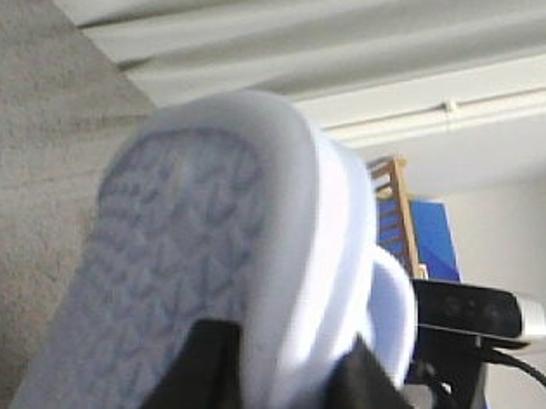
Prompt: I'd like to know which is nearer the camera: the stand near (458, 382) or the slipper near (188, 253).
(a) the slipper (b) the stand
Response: a

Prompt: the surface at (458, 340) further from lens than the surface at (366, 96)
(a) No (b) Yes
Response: a

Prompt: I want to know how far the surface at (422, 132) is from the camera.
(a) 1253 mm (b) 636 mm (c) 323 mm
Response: a

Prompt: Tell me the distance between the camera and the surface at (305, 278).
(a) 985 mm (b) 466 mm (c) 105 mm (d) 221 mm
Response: c

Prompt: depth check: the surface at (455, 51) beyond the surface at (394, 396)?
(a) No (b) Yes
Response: b

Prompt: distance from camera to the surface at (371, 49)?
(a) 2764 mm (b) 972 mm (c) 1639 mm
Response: b

